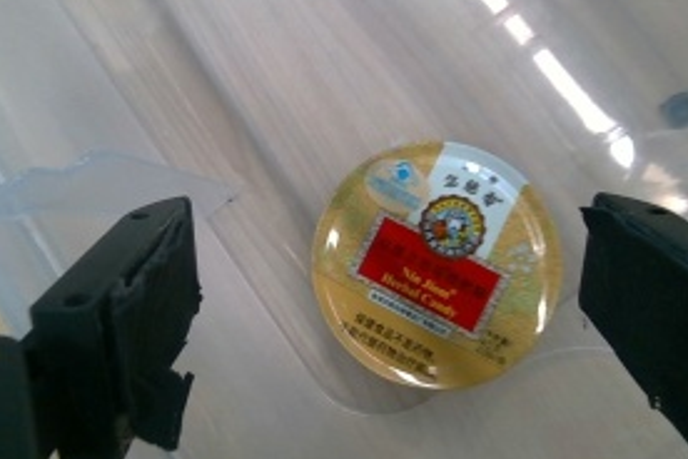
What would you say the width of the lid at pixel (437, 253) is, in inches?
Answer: About 2.7 inches.
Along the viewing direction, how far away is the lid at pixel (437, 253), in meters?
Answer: It's about 0.150 meters away.
